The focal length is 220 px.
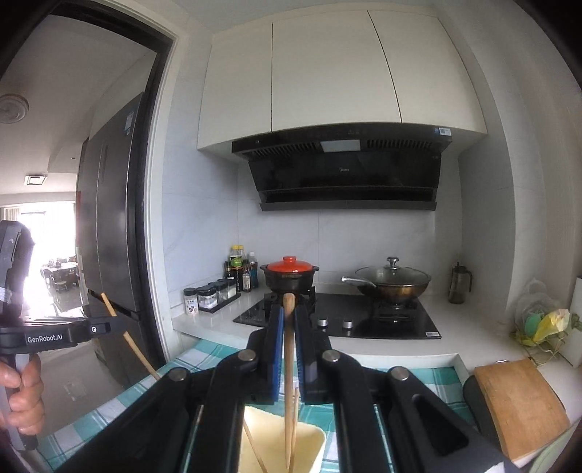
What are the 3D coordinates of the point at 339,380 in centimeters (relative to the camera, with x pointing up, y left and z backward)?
(-4.3, -1.8, -6.5)

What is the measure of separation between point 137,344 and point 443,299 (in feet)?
5.040

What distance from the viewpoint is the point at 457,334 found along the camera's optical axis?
1.835 feet

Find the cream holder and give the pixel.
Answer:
(313, 451)

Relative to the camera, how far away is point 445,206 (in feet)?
3.005

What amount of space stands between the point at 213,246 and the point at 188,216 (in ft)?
0.764

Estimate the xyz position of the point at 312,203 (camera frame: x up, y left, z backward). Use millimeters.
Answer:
(231, -120, -1062)

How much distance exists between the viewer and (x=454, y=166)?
0.866 meters

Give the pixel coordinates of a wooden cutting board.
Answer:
(516,404)

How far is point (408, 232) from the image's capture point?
100.4cm

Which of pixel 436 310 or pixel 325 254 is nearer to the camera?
pixel 436 310

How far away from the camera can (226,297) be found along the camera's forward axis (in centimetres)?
101.6

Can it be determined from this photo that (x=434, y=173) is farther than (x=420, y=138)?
Yes

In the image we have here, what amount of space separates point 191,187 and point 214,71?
649 mm

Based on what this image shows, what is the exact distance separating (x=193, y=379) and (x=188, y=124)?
1.061 meters

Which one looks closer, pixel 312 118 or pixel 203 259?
pixel 312 118

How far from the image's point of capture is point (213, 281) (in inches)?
43.06

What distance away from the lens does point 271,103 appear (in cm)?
76.6

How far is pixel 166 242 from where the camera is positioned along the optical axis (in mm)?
784
